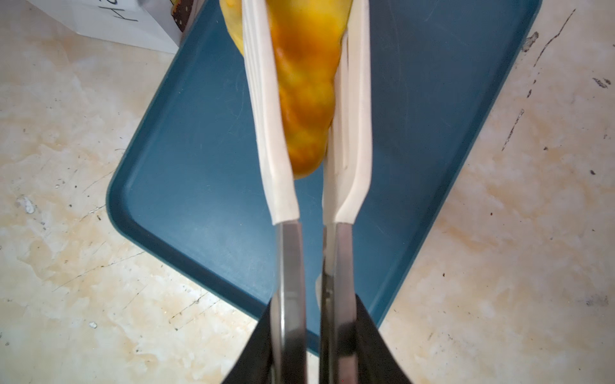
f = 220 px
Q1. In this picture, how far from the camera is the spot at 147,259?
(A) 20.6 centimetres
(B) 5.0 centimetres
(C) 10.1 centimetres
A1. A

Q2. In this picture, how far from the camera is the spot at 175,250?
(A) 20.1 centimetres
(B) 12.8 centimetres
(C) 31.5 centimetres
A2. A

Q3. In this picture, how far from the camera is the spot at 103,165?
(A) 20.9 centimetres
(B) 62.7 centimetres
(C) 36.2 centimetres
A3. A

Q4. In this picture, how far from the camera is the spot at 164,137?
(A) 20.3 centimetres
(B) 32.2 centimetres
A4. A

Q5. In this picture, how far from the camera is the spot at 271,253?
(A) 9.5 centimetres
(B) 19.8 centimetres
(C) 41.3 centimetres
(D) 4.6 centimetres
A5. B

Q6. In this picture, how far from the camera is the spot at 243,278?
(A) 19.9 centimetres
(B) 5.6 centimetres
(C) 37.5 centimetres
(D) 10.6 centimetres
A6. A

